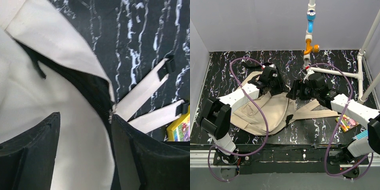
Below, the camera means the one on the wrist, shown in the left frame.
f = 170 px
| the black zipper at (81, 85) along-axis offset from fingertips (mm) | 42 |
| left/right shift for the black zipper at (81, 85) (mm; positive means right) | -4 |
